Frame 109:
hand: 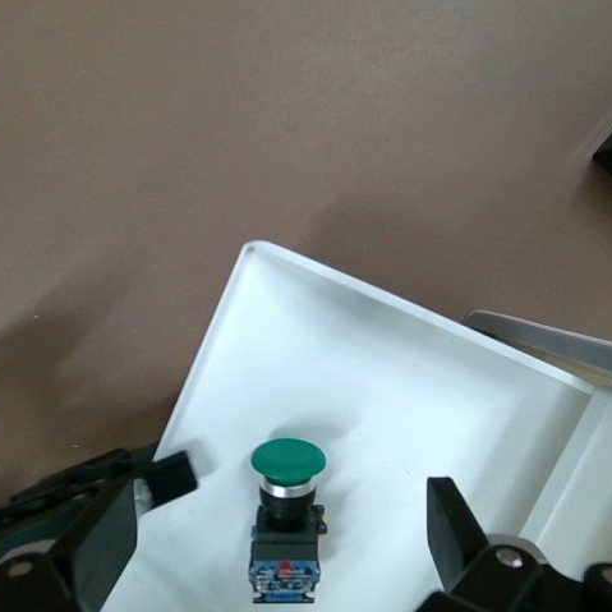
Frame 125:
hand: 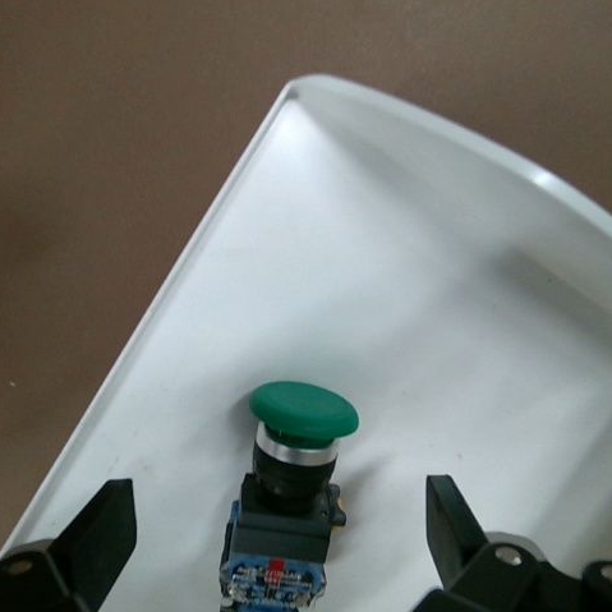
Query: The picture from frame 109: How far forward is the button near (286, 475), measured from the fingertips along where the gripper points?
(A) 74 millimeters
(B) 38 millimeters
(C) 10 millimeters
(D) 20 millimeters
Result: (A) 74 millimeters
